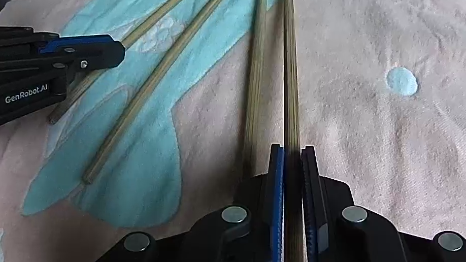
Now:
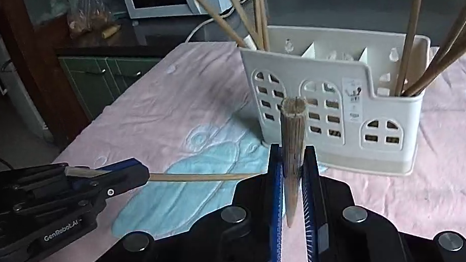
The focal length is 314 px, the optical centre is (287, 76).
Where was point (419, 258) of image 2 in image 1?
on the gripper
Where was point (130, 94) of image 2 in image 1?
out of view
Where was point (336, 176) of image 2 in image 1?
out of view
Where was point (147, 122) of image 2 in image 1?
out of view
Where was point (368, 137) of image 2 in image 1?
out of view
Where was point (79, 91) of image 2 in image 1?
out of view
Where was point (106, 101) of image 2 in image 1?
out of view
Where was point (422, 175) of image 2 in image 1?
out of view
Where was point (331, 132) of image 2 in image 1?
out of view
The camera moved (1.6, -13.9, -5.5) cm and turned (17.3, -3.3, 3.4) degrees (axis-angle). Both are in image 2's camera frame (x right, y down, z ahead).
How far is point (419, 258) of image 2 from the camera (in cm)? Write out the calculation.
In image 1: it moves with the camera, so can't triangulate
Estimated depth ≈ 6.3 cm
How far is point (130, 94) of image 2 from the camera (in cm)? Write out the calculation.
In image 1: out of view, so can't triangulate
Estimated depth ≈ 57.3 cm
